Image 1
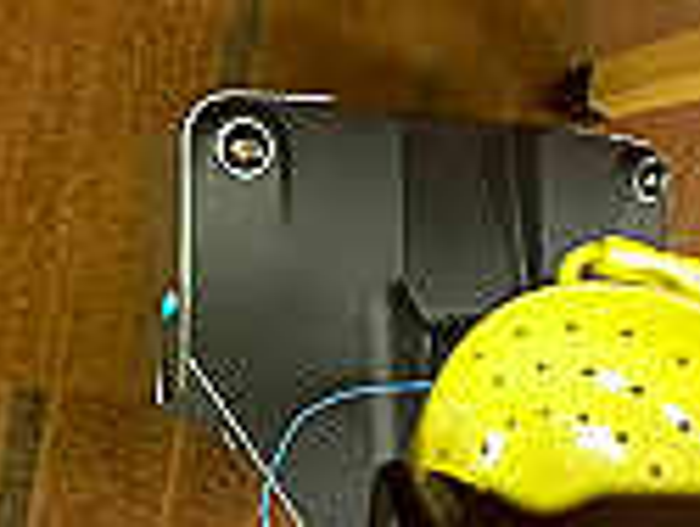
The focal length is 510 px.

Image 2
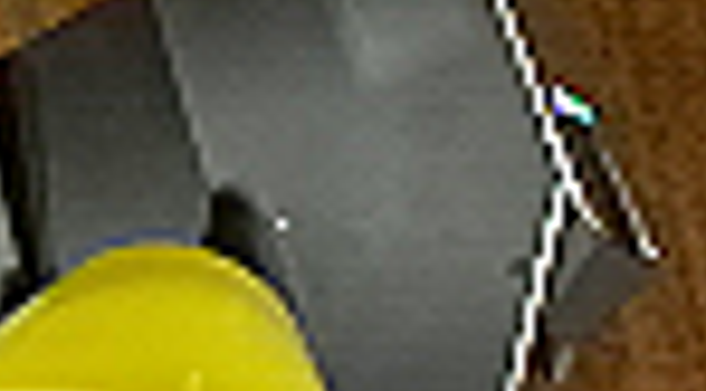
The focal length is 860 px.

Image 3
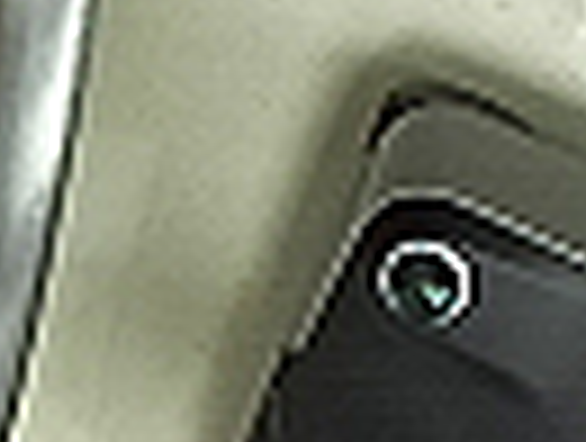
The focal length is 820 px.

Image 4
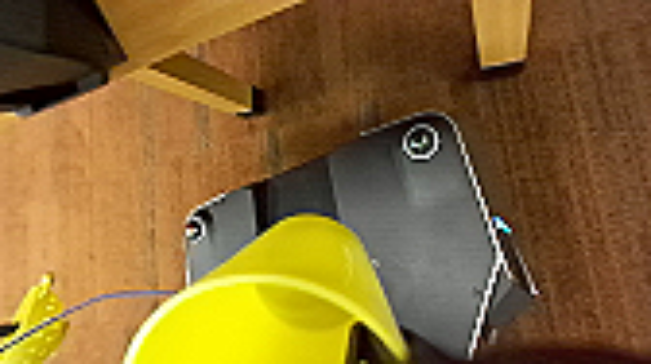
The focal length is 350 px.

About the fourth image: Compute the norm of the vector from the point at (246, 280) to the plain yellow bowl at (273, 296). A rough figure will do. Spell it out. Five centimetres.
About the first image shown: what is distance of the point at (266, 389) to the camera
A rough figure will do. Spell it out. Forty-eight centimetres.
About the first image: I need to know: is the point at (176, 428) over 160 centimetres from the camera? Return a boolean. False
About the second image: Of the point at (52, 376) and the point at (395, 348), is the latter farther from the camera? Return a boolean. True
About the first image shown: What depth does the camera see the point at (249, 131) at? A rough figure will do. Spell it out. Forty-seven centimetres.
